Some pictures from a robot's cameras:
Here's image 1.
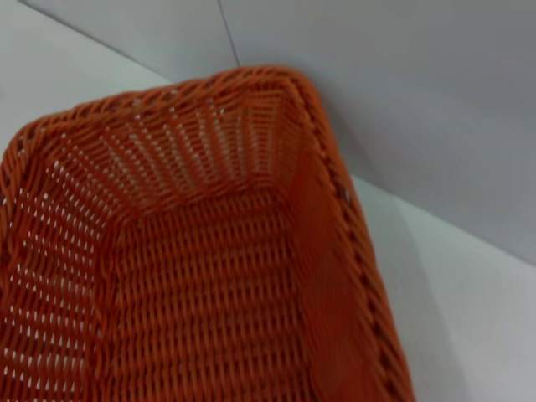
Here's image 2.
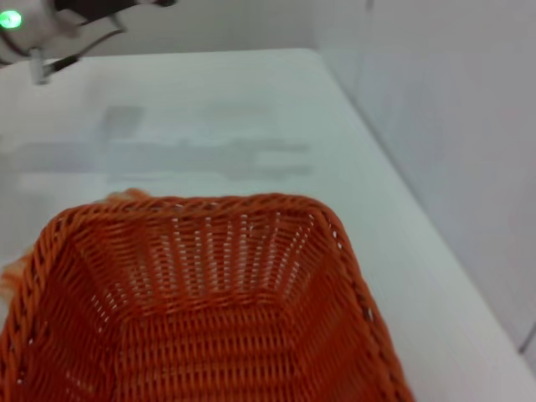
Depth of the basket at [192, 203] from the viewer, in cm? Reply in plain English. The depth at the basket at [192, 203] is 41.0 cm.
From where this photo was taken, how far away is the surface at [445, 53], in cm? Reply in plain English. The distance from the camera to the surface at [445, 53] comes out to 48.7 cm.
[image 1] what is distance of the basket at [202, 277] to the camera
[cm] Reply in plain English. The basket at [202, 277] lies at roughly 42.0 cm from the camera.
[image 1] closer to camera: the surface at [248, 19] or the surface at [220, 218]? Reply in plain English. Between the surface at [248, 19] and the surface at [220, 218], the lens is nearest to the surface at [248, 19].
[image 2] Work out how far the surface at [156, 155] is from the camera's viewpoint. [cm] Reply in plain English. The estimated depth of the surface at [156, 155] from the camera is 65.1 cm.
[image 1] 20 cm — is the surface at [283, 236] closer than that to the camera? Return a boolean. False
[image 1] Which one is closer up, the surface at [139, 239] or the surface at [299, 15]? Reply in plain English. Of the surface at [139, 239] and the surface at [299, 15], nearest the camera position is the surface at [299, 15].
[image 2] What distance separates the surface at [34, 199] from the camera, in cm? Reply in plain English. The camera sees the surface at [34, 199] at a depth of 57.7 cm.
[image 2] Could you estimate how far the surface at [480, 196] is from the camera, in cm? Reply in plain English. Measured from the camera, the surface at [480, 196] is 45.0 cm away.
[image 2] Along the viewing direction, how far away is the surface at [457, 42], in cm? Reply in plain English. The surface at [457, 42] is at a depth of 46.4 cm.
